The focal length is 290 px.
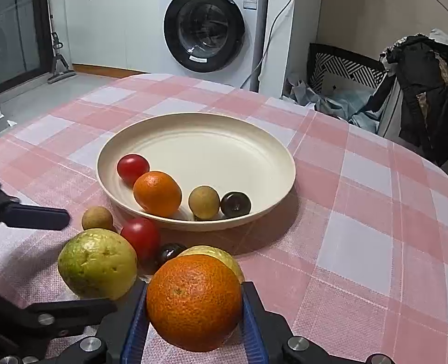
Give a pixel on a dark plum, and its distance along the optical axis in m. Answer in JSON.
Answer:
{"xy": [235, 204], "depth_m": 0.234}

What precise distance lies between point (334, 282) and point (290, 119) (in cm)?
30.6

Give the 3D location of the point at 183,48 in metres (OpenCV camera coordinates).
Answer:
(-0.213, -0.773, 1.489)

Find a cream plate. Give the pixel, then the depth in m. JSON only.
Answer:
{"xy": [277, 161], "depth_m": 0.312}

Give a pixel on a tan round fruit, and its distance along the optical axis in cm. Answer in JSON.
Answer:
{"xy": [204, 202], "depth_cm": 23.1}

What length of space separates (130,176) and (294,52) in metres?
1.414

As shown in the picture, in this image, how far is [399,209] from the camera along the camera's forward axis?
29.3 cm

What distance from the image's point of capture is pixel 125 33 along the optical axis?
1.800 meters

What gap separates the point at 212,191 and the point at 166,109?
25.3cm

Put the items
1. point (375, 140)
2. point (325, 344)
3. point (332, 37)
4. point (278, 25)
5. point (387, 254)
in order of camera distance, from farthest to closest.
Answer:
point (332, 37), point (278, 25), point (375, 140), point (387, 254), point (325, 344)

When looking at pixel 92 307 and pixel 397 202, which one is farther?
pixel 397 202

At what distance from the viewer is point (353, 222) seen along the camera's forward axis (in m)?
0.267

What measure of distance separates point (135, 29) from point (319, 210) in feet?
6.483

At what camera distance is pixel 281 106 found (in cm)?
49.5

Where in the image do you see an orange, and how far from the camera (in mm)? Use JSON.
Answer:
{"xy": [157, 193], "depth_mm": 219}

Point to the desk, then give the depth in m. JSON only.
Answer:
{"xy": [364, 272], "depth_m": 0.217}

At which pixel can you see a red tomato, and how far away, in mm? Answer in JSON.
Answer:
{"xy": [132, 168], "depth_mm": 263}

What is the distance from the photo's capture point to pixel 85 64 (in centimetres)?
215.4

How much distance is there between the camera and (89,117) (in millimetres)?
406

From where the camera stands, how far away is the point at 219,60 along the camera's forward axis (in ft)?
4.658

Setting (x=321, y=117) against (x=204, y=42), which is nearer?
(x=321, y=117)

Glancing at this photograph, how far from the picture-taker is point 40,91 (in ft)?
6.205

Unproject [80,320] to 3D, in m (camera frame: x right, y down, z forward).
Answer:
(-0.062, 0.059, 0.101)
